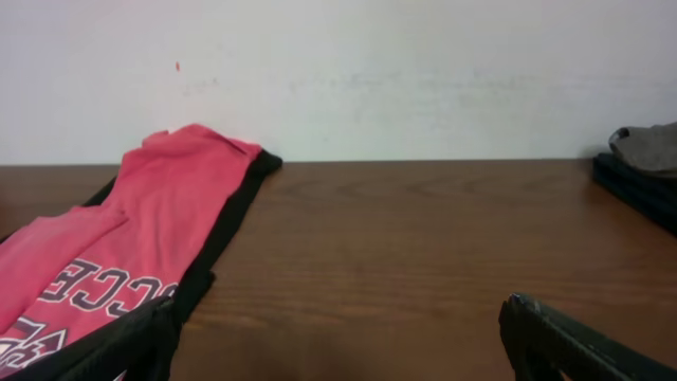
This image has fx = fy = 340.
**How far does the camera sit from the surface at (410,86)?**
Its depth is about 57.7 centimetres.

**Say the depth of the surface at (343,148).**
Somewhere near 62.7 centimetres.

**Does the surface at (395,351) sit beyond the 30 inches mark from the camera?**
no

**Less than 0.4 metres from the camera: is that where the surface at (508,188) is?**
no

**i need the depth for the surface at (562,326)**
Somewhere near 7.2 centimetres.

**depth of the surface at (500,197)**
It's 54.1 centimetres away.

